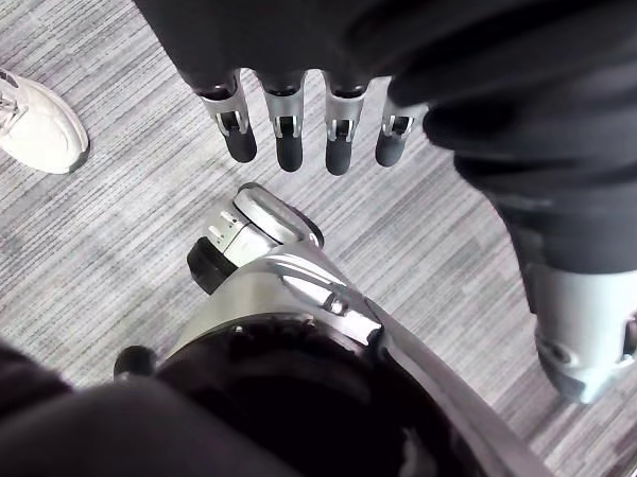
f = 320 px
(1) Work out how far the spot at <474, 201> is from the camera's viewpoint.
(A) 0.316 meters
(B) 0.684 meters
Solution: (B)
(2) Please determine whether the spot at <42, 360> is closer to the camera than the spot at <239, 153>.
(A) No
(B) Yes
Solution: (A)
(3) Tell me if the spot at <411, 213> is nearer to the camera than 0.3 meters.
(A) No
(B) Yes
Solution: (A)
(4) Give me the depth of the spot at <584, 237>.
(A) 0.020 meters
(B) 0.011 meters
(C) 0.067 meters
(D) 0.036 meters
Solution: (C)
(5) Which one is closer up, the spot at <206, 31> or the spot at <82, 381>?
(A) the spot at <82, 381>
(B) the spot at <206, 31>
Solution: (B)
